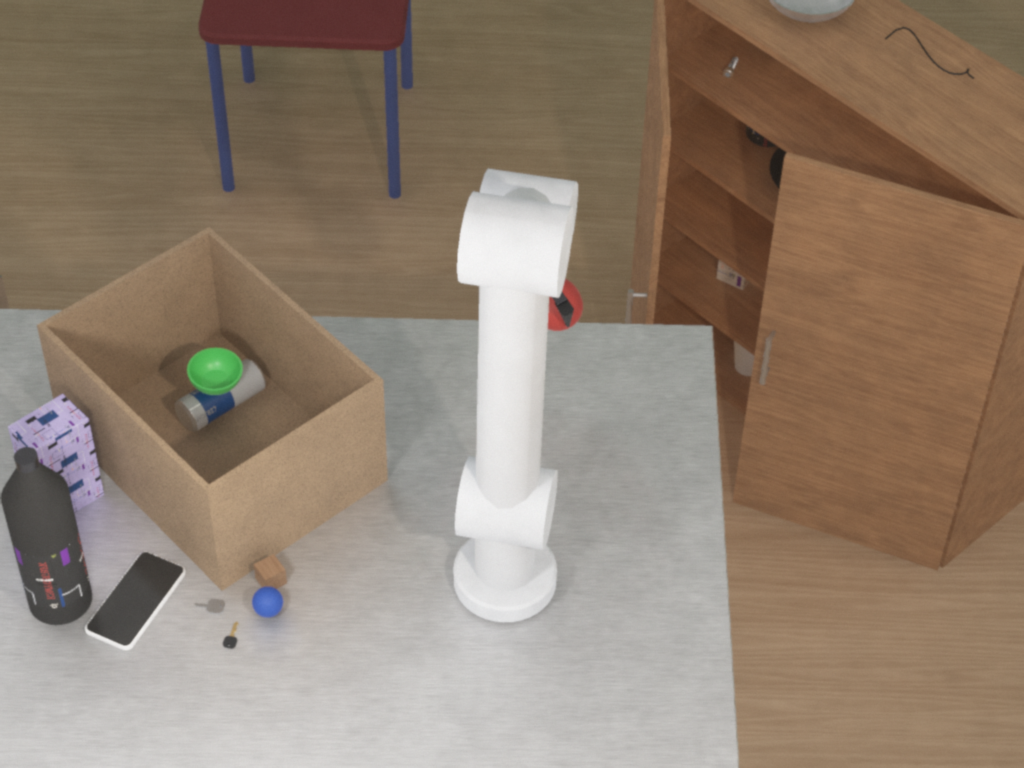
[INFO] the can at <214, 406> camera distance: 3.12 metres.
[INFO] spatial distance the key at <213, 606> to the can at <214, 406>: 0.33 metres.
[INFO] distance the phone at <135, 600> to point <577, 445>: 0.68 metres.
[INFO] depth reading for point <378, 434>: 2.99 metres.
